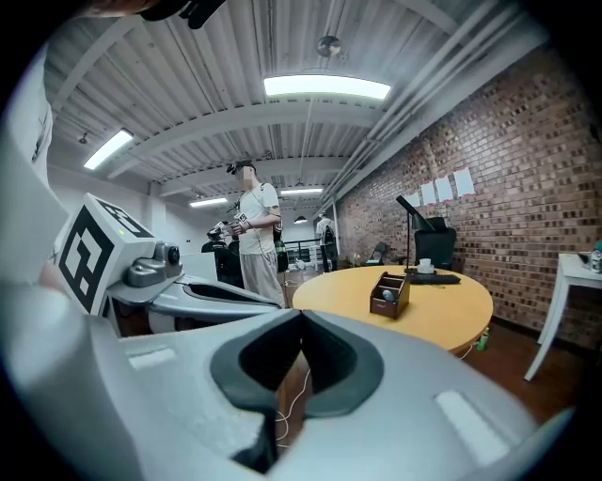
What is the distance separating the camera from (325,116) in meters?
1.604

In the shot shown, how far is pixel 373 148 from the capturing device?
2.198m

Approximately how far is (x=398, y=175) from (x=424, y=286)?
2255 mm

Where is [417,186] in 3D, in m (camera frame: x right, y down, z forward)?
(1.708, -0.784, 1.717)

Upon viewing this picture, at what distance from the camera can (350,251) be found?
14.559 feet

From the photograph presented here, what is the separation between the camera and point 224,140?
212.3 centimetres

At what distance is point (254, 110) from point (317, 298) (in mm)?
2313

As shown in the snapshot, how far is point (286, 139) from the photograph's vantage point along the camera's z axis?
241.9 centimetres

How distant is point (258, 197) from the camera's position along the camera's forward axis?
1.207 meters

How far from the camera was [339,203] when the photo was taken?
503.4cm

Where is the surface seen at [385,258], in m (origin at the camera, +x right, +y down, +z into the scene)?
(1.723, 0.420, 2.719)

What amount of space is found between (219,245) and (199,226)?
4188mm

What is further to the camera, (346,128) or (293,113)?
(346,128)

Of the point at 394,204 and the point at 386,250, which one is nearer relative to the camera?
the point at 394,204

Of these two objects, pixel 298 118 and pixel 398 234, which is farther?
pixel 398 234

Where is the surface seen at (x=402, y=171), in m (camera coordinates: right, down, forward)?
(1.655, -1.126, 1.957)

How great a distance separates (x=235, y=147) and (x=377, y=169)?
114.50 inches

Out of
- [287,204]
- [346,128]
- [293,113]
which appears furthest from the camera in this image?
[287,204]

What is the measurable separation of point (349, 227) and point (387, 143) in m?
2.661

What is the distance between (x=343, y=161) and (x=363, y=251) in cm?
237.2

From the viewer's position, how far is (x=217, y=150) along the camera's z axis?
2.363 metres

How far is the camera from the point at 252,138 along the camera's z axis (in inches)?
89.02

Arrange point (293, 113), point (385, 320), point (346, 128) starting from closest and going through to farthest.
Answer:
point (385, 320) < point (293, 113) < point (346, 128)
